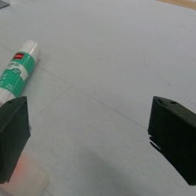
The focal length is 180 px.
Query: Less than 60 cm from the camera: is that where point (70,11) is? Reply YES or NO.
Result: YES
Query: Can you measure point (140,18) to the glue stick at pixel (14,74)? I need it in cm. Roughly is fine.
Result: 25 cm
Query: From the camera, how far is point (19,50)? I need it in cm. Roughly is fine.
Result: 19 cm
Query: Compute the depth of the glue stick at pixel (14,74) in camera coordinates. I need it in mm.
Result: 163 mm
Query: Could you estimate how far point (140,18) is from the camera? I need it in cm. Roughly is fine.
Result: 32 cm
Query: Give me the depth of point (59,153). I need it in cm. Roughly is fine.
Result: 14 cm
